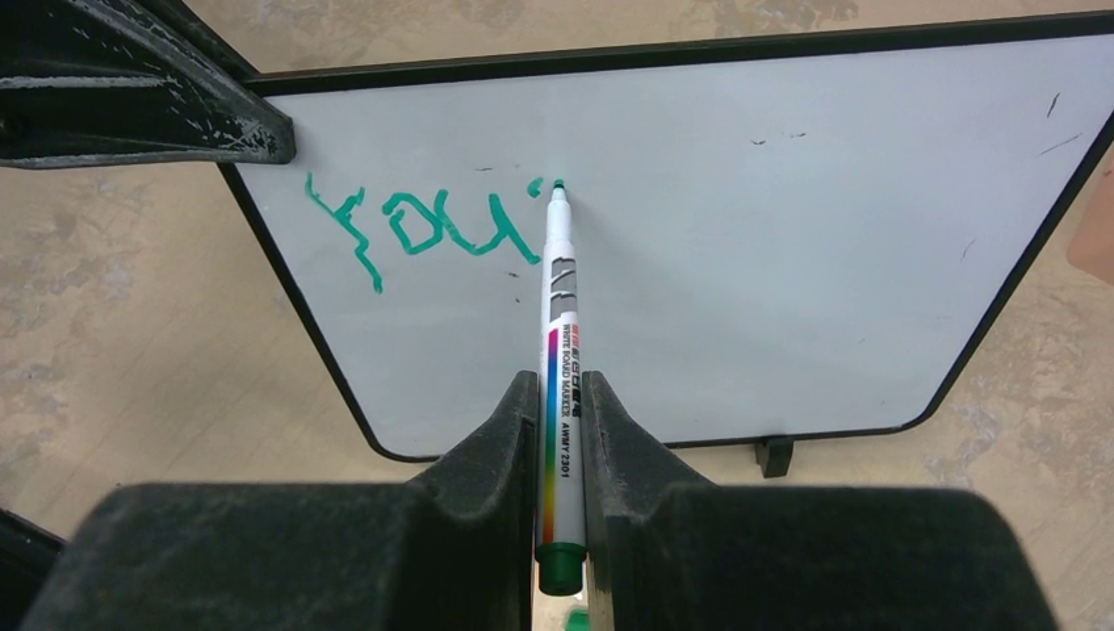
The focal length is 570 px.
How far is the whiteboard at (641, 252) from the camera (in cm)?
22.1
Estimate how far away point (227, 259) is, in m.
0.360
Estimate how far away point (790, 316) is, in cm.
24.6
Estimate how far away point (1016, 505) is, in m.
0.326
